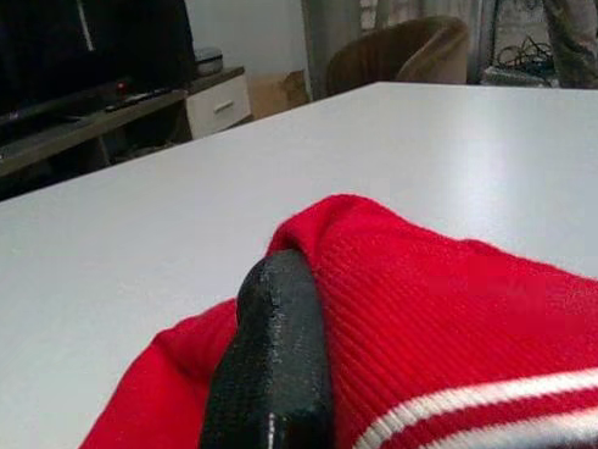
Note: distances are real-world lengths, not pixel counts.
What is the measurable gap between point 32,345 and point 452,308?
0.299 meters

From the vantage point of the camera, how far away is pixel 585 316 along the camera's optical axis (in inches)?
2.62

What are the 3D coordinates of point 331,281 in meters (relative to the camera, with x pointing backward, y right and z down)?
(-0.070, 0.005, 0.008)

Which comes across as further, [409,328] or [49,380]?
[49,380]

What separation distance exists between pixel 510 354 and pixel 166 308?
278 millimetres

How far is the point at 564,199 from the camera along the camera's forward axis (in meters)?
0.376

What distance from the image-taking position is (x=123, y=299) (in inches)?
12.97

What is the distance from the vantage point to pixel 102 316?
12.32 inches

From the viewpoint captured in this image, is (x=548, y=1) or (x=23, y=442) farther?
(x=548, y=1)

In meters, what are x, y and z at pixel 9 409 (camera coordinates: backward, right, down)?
(-0.241, -0.147, 0.093)

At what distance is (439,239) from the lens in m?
0.085

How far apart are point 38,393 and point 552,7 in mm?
1117

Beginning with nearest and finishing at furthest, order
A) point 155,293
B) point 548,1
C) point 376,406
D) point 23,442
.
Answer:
point 376,406 < point 23,442 < point 155,293 < point 548,1

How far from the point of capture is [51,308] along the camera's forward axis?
0.334 m

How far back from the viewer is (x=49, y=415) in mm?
233

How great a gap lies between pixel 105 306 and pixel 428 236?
0.945 ft

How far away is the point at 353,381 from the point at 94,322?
0.288m

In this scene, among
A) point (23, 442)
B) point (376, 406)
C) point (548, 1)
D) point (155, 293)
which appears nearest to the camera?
point (376, 406)

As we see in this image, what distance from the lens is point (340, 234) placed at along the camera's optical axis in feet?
0.267

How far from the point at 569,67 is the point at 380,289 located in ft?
3.775

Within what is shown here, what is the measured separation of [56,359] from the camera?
0.906 ft

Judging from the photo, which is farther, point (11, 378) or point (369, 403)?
point (11, 378)

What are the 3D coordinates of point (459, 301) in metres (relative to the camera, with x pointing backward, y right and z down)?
(-0.067, 0.021, 0.010)
